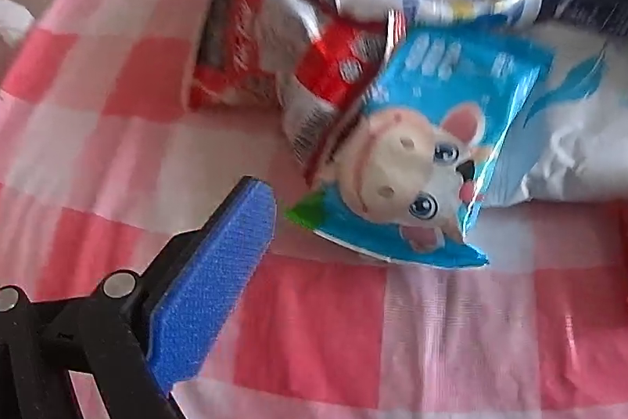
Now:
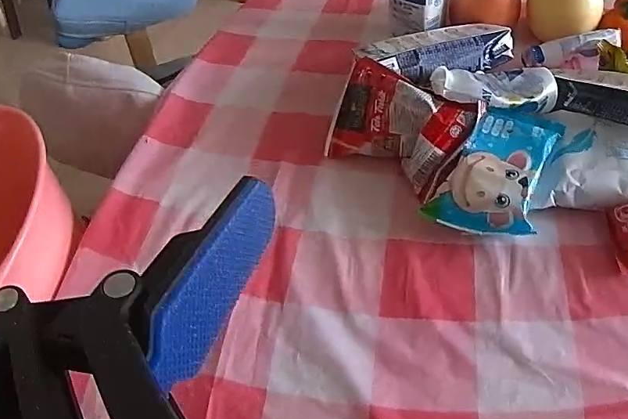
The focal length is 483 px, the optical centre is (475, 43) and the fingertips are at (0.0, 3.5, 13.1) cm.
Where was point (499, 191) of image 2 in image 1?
[420, 188]
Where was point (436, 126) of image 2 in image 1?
[317, 63]
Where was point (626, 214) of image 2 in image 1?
out of view
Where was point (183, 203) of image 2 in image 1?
[24, 182]
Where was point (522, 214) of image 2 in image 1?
[461, 229]
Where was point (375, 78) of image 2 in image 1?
out of view
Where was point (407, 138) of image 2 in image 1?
[284, 79]
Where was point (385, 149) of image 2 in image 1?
[257, 97]
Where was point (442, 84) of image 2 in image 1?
out of view
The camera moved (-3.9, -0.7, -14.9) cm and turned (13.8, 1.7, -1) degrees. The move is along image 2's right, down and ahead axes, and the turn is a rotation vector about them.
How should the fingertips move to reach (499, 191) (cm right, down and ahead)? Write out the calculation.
In image 1: (420, 188)
Lens distortion: small
With the camera's turn undone = (420, 188) rotated by (-13.8, -1.7, 1) degrees = (394, 327)
Shift in y = 327 − 191 = 136 px
Pixels from centre = 327 − 43 = 284 px
Depth = (focal length × move down − pixels from centre × move ahead) / shift = (483 × (-0.7) − 284 × (-14.9)) / 136 = (-338.1 − (-4231.6)) / 136 = 3893.5 / 136 = 28.6 cm
Right of the camera ≈ 1.5 cm
Down from the camera ≈ 9.1 cm
Offset = (right, down, depth) − fingertips = (1.5, 9.1, 28.6) − (0.0, 3.5, 13.1) = (1.5, 5.6, 15.5) cm
Would closing now pinch that exact spot? no
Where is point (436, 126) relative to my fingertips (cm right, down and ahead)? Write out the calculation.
In image 1: (317, 63)
Lens distortion: small
With the camera's turn undone = (317, 63) rotated by (-13.8, -1.7, 1) degrees = (293, 181)
Shift in x = 293 − 436 = -143 px
Pixels from centre = 293 − 475 = -182 px
Depth = (focal length × move right − pixels from centre × move ahead) / shift = (483 × (-3.9) − (-182) × (-14.9)) / (-143) = (-1883.7 − 2711.8) / (-143) = -4595.5 / (-143) = 32.1 cm
Right of the camera = (x − centre x) × depth / focal length = (436 − 475) × 32.1 / 483 = -2.6 cm
Down from the camera = (y − centre y) × depth / focal length = (126 − 43) × 32.1 / 483 = 5.5 cm
Offset = (right, down, depth) − fingertips = (-2.6, 5.5, 32.1) − (0.0, 3.5, 13.1) = (-2.6, 2.0, 19.0) cm
Would closing now pinch that exact spot? no
